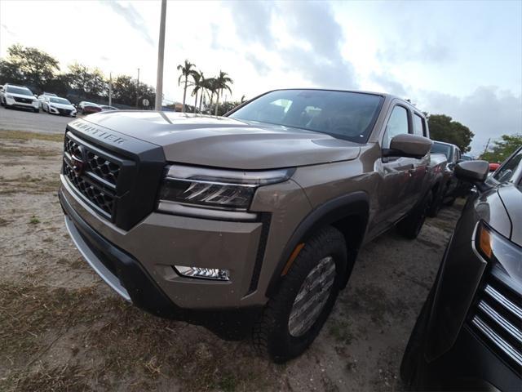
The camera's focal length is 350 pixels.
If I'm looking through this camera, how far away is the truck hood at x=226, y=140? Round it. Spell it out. One hundred sixty-seven centimetres
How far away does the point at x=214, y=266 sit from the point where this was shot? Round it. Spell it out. One hundred fifty-one centimetres
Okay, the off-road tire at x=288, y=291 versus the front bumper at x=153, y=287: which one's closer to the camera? The front bumper
